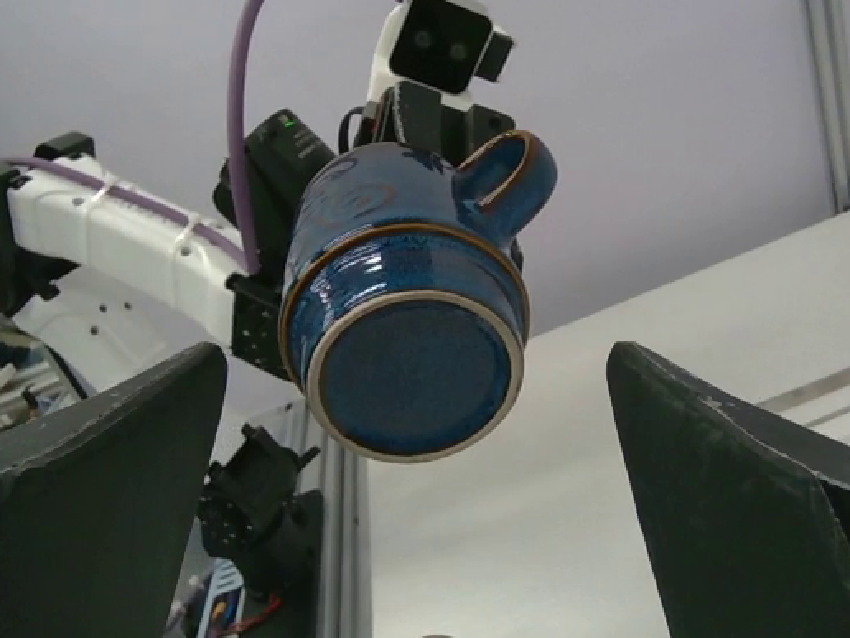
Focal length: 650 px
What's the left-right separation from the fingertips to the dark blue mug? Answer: 2 mm to the left
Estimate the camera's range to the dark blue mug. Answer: ~135 mm
